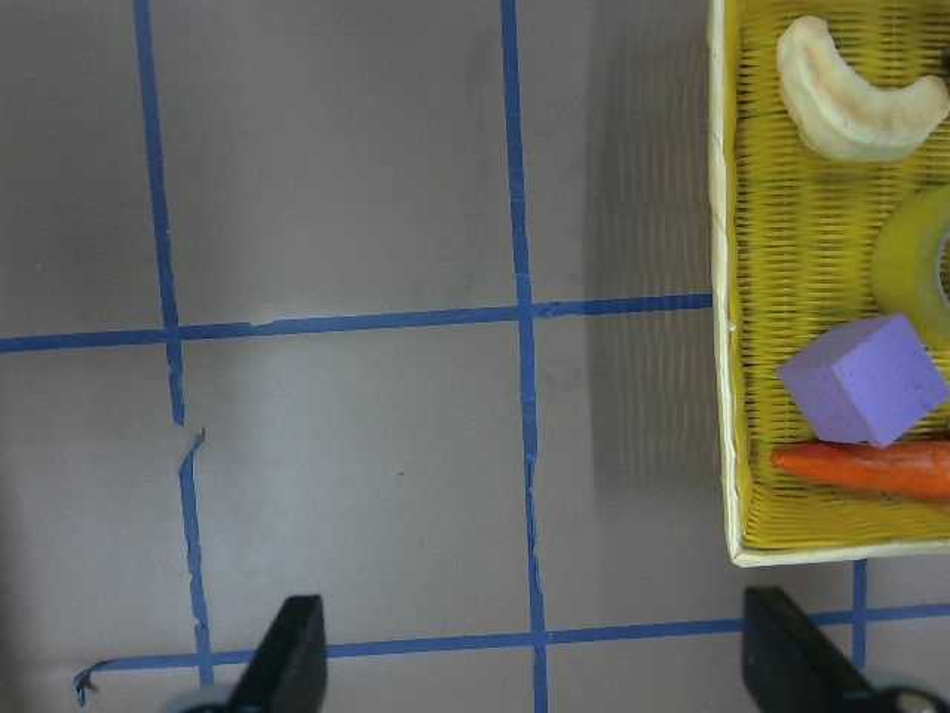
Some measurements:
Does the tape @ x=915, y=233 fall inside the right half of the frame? yes
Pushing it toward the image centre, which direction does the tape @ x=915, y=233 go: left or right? left
